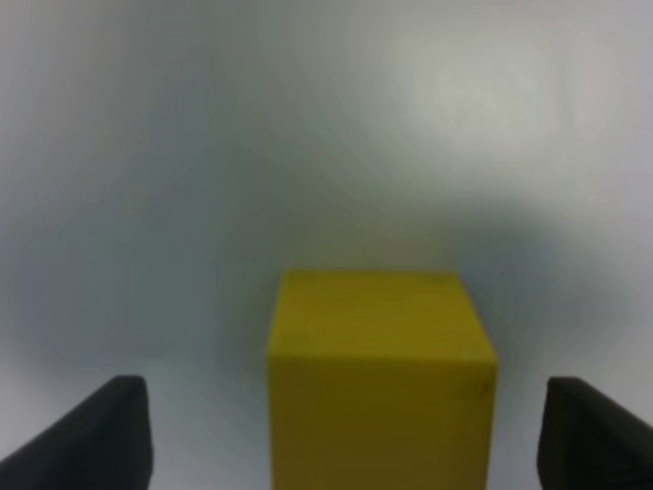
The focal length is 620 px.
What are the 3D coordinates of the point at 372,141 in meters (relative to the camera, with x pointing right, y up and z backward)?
(0.011, 0.022, -0.139)

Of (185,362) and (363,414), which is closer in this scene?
(363,414)

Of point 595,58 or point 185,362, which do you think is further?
point 185,362

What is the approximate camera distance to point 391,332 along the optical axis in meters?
0.122

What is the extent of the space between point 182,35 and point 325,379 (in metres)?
0.077

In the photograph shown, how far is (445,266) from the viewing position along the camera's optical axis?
5.88 inches

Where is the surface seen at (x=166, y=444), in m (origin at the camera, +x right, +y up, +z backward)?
(-0.044, -0.057, -0.175)

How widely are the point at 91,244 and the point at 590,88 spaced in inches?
4.70

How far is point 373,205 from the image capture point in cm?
14.4

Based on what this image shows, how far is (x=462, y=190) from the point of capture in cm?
14.2

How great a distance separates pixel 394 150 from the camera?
13.9 centimetres

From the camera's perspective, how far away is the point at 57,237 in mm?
153

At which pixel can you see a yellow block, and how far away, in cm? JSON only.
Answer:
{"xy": [380, 357], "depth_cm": 11.3}

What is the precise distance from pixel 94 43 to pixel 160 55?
0.014m

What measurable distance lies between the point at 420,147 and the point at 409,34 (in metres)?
0.024

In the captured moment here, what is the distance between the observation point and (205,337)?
0.529ft

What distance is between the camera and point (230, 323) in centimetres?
15.9

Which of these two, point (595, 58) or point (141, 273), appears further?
point (141, 273)
